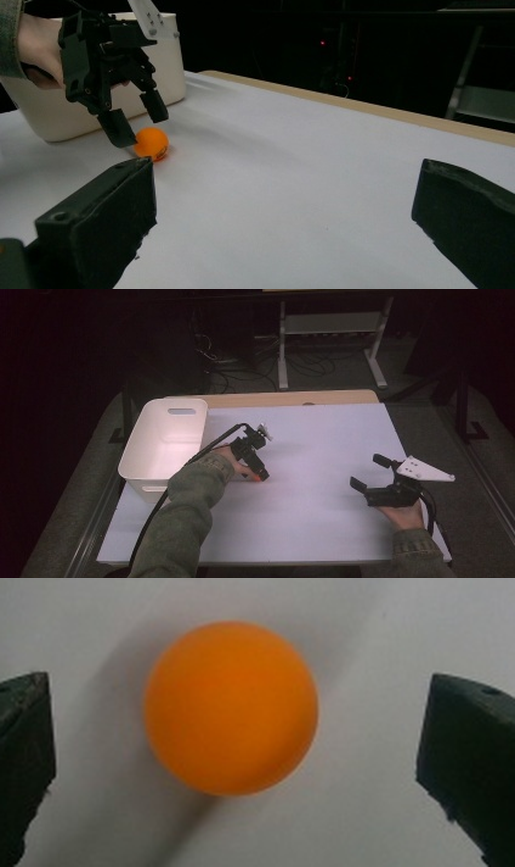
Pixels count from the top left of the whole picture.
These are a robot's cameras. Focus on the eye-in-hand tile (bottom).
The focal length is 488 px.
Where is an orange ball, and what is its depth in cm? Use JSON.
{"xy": [232, 706], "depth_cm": 10.2}
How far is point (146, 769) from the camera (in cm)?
14.0
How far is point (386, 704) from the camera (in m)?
0.143
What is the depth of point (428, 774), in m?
0.095
